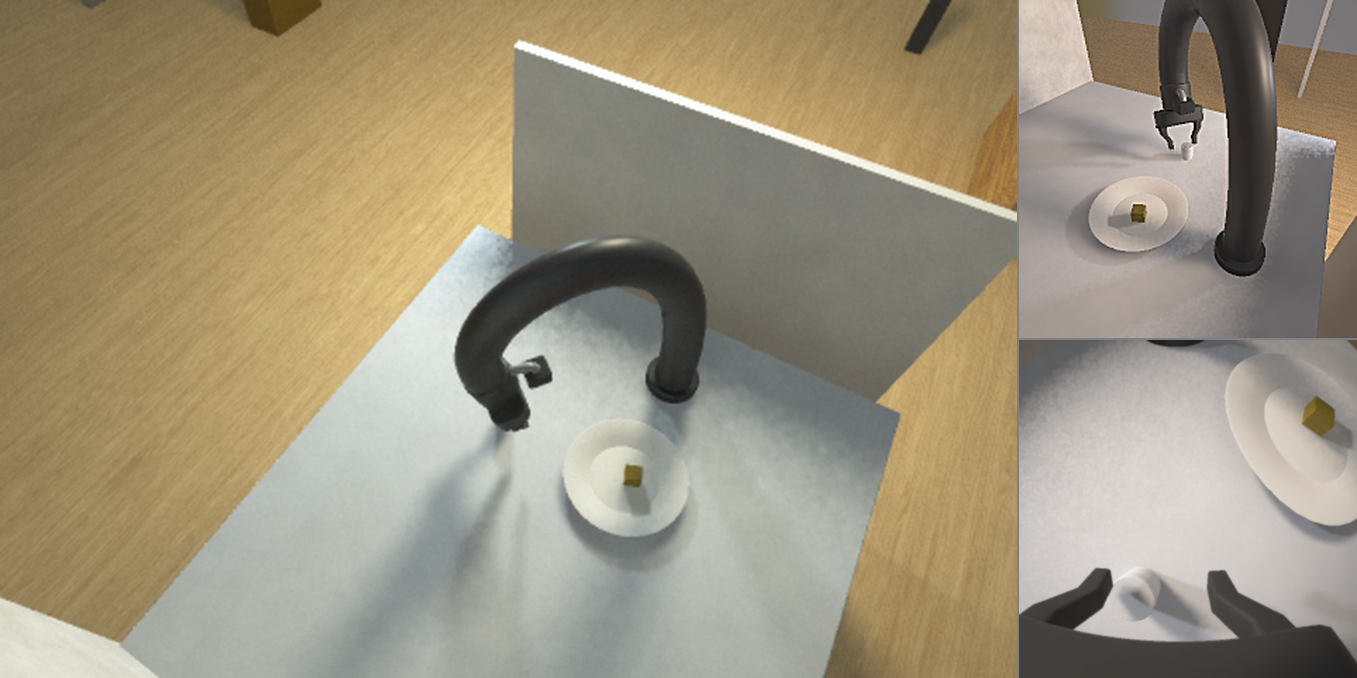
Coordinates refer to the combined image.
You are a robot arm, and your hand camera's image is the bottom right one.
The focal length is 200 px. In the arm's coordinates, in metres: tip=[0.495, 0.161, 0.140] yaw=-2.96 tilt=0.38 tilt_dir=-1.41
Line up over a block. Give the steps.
Block: at (1319, 416)
Spot straight below the gripper: (1164, 566)
Gap right in the picture ≈ 0.142 m
Gap up in the picture ≈ 0.126 m
Picture right, in the arm's axes = (cos(yaw), sin(yaw)) = (cos(-2.96), sin(-2.96)) = (-0.984, -0.181)
Picture up, in the arm's axes = (-sin(yaw), cos(yaw)) = (0.181, -0.984)
Move = gap right × picture right + gap up × picture up = 0.142 × (-0.984, -0.181) + 0.126 × (0.181, -0.984) = (-0.117, -0.150) m
New position = tip + move = (0.495, 0.161) + (-0.117, -0.150) = (0.378, 0.011) m
Length of the move = √((-0.117)² + (-0.150)²) = 0.190 m
Already lined up (within 0.02 m)? 0.190 ≥ 0.02, so no
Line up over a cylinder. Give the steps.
Cylinder: at (1134, 594)
Spot straight below the gripper: (1164, 566)
Gap right in the picture ≈ -0.015 m
Gap up in the picture ≈ -0.011 m
Picture right, in the arm's axes = (cos(yaw), sin(yaw)) = (cos(-2.96), sin(-2.96)) = (-0.984, -0.181)
Picture up, in the arm's axes = (-sin(yaw), cos(yaw)) = (0.181, -0.984)
Move = gap right × picture right + gap up × picture up = -0.015 × (-0.984, -0.181) + (-0.011) × (0.181, -0.984) = (0.013, 0.014) m
New position = tip + move = (0.495, 0.161) + (0.013, 0.014) = (0.508, 0.175) m
Length of the move = √(0.013² + 0.014²) = 0.019 m
Already lined up (within 0.02 m)? 0.019 < 0.02, so yes
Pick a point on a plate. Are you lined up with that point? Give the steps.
Plate: at (1292, 449)
Spot straight below the gripper: (1164, 566)
Gap right in the picture ≈ 0.118 m
Gap up in the picture ≈ 0.099 m
Picture right, in the arm's axes = (cos(yaw), sin(yaw)) = (cos(-2.96), sin(-2.96)) = (-0.984, -0.181)
Picture up, in the arm's axes = (-sin(yaw), cos(yaw)) = (0.181, -0.984)
Move = gap right × picture right + gap up × picture up = 0.118 × (-0.984, -0.181) + 0.099 × (0.181, -0.984) = (-0.098, -0.119) m
New position = tip + move = (0.495, 0.161) + (-0.098, -0.119) = (0.397, 0.042) m
Length of the move = √((-0.098)² + (-0.119)²) = 0.154 m
Lined up (within 0.02 m)? 0.154 ≥ 0.02, so no
